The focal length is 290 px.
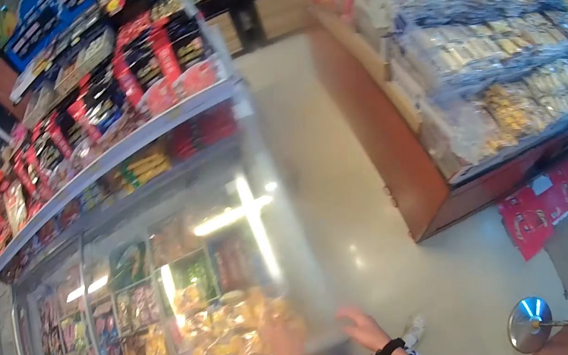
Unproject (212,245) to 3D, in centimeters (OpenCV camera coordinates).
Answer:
(-27.7, 25.4, 104.4)

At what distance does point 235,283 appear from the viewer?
94.1cm

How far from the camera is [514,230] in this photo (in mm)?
1299

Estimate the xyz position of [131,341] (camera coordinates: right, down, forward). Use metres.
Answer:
(-0.626, 0.608, 0.868)

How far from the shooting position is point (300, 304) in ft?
2.322

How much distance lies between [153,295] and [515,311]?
76.74 inches

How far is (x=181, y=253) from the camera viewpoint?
3.575 feet

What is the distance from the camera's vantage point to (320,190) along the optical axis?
2117 millimetres

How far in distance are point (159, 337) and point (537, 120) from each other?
5.457 feet

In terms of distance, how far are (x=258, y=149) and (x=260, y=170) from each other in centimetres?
9.3

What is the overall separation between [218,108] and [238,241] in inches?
18.67

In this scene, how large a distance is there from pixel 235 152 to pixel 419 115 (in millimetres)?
672

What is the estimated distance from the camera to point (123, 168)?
98.5 cm

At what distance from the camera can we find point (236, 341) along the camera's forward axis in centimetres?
69.5

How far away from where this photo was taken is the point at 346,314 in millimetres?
554

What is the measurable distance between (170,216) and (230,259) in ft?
1.121

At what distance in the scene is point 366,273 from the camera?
1.863 m

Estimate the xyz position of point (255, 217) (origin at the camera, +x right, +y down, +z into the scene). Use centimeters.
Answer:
(-8.2, 11.4, 82.2)
